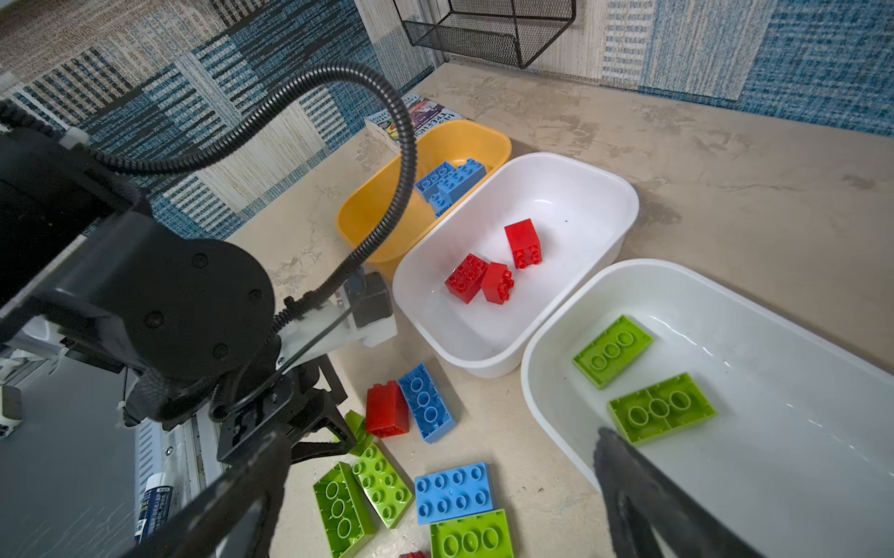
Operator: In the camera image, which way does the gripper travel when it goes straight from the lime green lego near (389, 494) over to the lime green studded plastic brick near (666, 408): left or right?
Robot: right
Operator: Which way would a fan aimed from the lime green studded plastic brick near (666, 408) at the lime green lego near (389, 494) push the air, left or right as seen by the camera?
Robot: left
